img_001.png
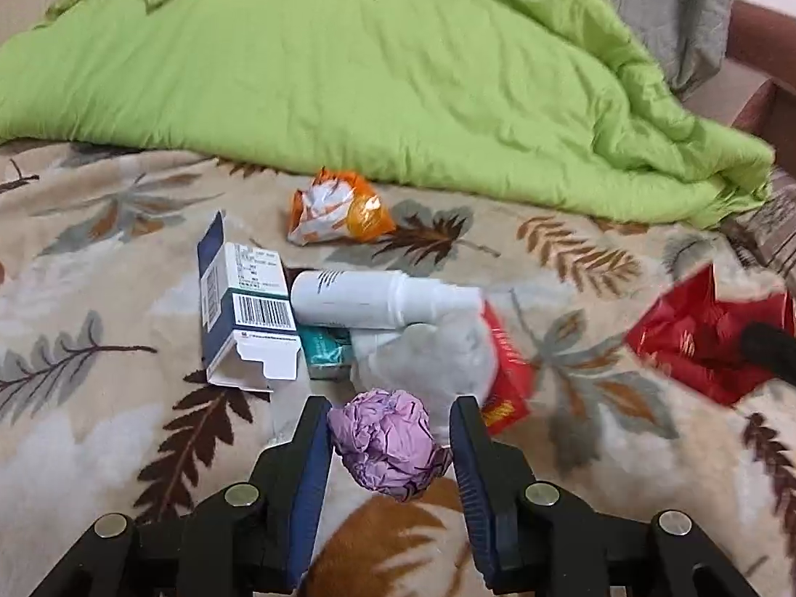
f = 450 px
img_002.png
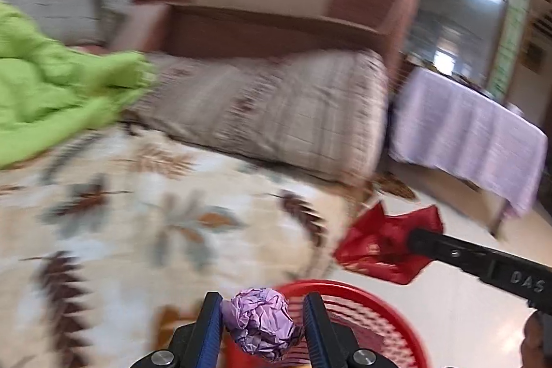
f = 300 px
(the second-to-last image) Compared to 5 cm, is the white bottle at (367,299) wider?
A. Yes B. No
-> B. No
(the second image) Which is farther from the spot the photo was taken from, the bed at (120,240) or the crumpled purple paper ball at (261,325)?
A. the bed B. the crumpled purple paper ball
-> A. the bed
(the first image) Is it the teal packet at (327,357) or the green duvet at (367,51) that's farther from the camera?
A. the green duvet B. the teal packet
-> A. the green duvet
